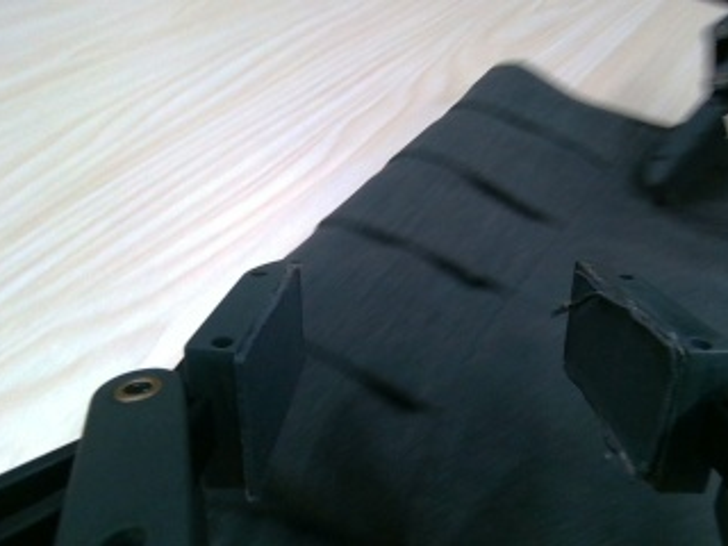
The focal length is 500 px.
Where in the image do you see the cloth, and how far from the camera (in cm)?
[506,342], 18.0 cm

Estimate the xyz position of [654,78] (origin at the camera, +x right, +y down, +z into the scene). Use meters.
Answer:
(0.196, -0.132, 0.320)

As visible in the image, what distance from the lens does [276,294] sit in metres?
0.092

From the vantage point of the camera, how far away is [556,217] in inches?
8.68

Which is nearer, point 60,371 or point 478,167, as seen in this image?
point 60,371

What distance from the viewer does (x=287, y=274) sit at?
0.336ft

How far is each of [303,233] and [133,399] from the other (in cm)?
15.6

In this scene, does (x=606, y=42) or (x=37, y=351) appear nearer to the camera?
(x=37, y=351)

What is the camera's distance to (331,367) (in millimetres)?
176

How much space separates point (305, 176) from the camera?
244mm

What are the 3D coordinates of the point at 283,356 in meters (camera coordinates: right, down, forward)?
(-0.015, 0.016, 0.094)

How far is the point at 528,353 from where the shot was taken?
176 millimetres

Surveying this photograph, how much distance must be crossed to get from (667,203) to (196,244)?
216mm

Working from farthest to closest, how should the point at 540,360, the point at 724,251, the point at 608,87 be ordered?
the point at 608,87 → the point at 724,251 → the point at 540,360

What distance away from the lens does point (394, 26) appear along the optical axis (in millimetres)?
344

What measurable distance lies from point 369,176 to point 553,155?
0.093m

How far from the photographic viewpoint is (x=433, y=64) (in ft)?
1.031

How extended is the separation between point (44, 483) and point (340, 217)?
0.532 feet
